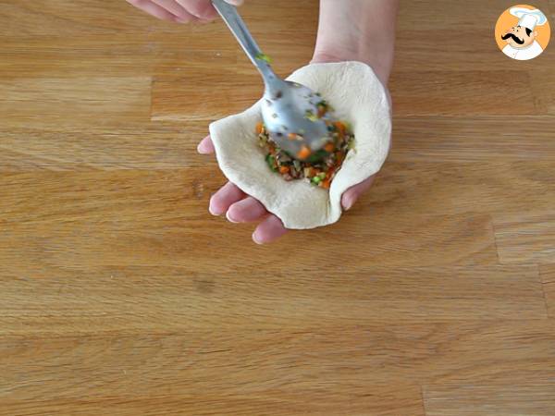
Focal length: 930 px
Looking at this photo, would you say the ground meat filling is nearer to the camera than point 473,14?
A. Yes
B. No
A

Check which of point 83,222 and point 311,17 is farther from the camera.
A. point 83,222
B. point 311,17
B

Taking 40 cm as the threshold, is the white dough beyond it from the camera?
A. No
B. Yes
B

